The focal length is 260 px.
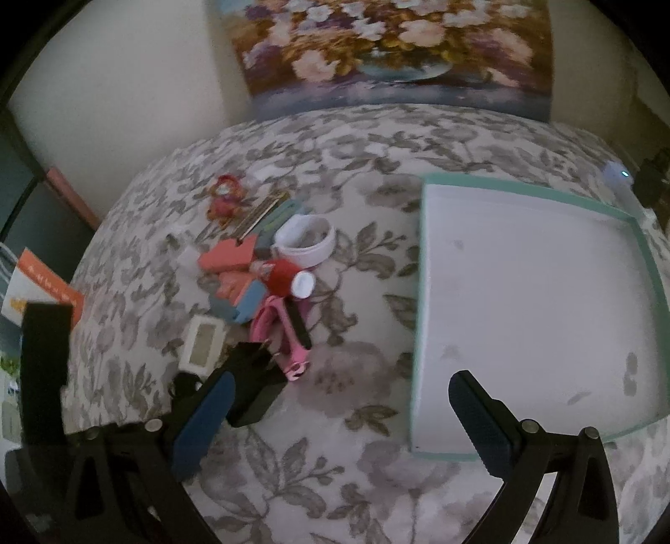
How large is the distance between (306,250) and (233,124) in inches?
21.81

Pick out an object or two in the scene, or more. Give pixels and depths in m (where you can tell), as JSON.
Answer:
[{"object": "red bottle", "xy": [283, 276], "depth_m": 0.198}, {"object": "white ring-shaped band", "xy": [306, 241]}, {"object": "black box", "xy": [256, 385], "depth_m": 0.151}]

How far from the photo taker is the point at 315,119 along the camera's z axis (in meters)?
0.39

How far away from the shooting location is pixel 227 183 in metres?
0.29

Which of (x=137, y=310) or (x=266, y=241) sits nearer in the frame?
(x=266, y=241)

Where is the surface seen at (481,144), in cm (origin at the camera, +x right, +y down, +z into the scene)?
(19.4, -20.4, 26.8)

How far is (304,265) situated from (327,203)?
91 millimetres

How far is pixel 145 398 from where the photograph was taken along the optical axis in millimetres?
204

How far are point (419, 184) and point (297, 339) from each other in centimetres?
20.5

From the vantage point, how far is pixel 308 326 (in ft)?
0.68

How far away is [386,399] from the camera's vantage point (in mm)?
167

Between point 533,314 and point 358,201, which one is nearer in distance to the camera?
point 533,314

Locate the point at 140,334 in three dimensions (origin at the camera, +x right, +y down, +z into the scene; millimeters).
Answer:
(-245, 50, 246)

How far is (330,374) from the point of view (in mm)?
184

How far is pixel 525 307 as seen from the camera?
166 mm

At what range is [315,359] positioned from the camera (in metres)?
0.19

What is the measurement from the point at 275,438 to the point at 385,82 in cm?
52.8

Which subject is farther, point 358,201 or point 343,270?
point 358,201
